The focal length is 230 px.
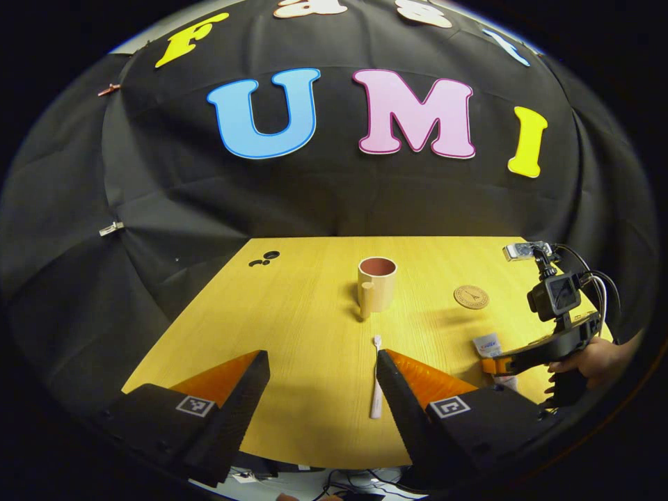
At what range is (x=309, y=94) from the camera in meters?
0.46

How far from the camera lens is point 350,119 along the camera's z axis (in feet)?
1.66

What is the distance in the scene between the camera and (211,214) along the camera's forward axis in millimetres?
685

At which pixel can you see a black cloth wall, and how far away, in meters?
(325, 202), 0.686 meters

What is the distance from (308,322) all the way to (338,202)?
1.392 ft

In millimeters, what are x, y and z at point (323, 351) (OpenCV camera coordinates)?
(-16, 198, 352)

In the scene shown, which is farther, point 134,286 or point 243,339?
point 134,286

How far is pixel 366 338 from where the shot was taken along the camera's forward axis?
0.38 meters

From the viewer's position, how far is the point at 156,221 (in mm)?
576

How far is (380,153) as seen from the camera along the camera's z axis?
56.4 centimetres

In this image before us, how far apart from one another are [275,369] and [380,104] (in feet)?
2.36

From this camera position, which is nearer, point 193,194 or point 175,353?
point 175,353

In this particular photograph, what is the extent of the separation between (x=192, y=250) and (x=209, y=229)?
4.22 inches

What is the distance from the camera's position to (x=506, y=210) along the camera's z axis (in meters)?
0.64

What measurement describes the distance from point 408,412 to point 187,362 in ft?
1.35

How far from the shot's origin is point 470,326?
1.203ft

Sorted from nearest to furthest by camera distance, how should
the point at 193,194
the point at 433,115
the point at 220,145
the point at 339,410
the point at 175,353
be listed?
the point at 339,410 → the point at 175,353 → the point at 433,115 → the point at 220,145 → the point at 193,194

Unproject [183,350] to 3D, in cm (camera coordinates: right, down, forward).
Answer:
(-29.8, 22.5, 32.7)

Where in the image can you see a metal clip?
(110,227)
